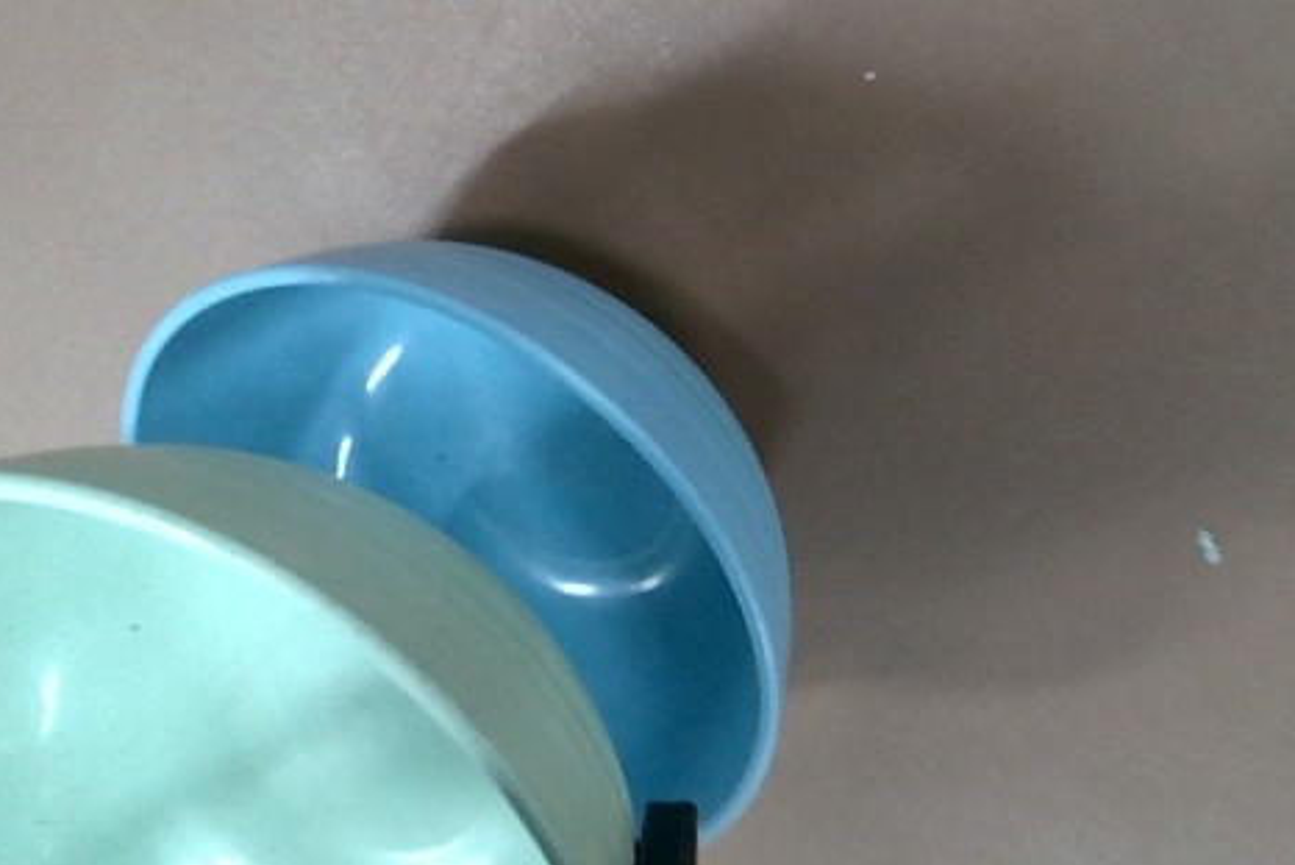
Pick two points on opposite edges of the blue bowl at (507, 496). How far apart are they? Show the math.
Physical size ≈ 10.3 cm
Opposite edges: (243, 276), (784, 667)
Size in the image = √((784 − 243)² + (667 − 276)²) = 668 px
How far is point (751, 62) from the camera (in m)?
0.18
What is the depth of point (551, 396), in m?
0.21
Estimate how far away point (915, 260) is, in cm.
18.6
